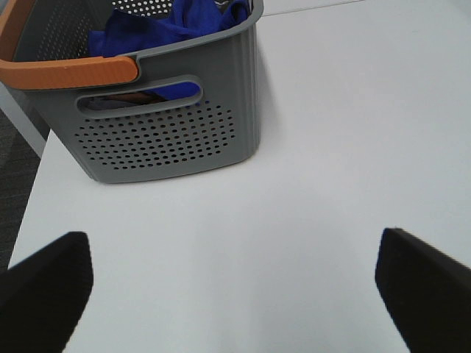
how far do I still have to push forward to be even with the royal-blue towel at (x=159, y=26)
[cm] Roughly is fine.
roughly 42 centimetres
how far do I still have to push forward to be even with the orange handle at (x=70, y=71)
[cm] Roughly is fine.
roughly 22 centimetres
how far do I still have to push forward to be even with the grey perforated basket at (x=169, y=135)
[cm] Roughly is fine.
roughly 28 centimetres
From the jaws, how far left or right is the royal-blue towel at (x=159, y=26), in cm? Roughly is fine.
9 centimetres left
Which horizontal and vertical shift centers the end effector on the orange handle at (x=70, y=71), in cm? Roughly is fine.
14 centimetres left / 3 centimetres up
